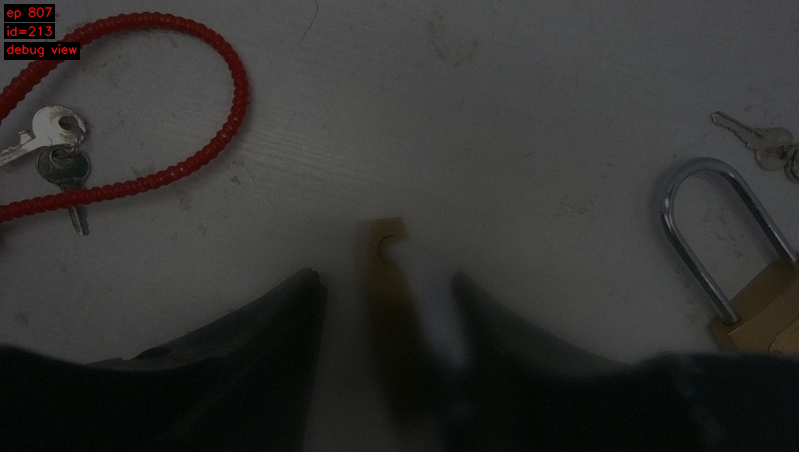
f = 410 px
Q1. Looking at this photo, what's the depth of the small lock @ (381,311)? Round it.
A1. 14 cm

